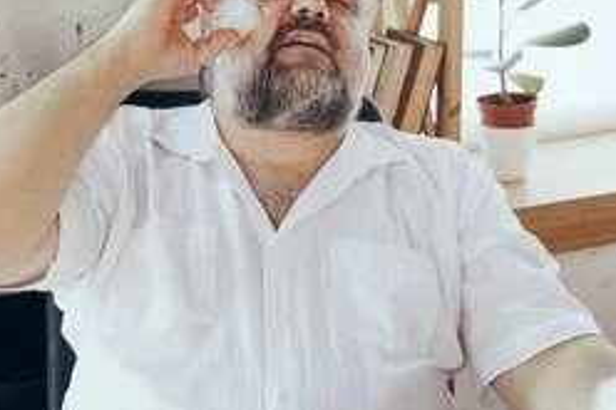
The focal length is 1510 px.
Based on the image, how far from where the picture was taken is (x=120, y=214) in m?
1.90

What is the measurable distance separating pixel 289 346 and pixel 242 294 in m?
0.09

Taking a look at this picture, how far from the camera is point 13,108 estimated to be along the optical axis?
1.81m

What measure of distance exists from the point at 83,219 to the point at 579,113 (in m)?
1.52

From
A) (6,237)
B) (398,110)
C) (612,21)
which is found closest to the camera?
(6,237)

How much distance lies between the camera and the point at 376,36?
250cm

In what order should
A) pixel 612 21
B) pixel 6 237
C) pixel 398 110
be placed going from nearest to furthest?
pixel 6 237, pixel 398 110, pixel 612 21

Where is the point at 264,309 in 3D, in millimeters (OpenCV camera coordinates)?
(-54, 129, 1873)

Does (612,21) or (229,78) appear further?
(612,21)

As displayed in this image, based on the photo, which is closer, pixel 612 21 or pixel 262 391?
pixel 262 391

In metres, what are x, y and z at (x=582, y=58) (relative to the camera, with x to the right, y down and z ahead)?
(0.55, -0.29, 3.08)

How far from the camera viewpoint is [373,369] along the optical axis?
1.88 meters

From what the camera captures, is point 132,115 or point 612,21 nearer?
point 132,115

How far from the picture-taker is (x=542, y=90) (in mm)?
3006

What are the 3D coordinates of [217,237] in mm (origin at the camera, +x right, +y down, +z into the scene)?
(-114, 41, 1909)

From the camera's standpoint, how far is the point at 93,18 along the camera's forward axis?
8.06 feet

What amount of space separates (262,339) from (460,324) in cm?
28

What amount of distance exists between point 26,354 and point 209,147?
0.51 metres

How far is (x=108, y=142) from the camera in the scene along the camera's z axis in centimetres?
195

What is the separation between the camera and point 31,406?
2166mm

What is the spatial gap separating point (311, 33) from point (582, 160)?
1.11 m

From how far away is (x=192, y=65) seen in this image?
194cm

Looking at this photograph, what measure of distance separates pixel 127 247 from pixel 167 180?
4.3 inches
